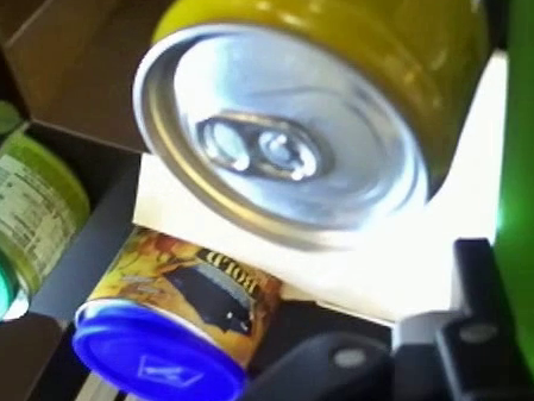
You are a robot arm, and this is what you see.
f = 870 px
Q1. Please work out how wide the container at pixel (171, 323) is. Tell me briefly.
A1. About 8 cm.

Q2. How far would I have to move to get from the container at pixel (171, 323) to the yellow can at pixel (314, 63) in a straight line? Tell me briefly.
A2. My estimate is 28 cm.

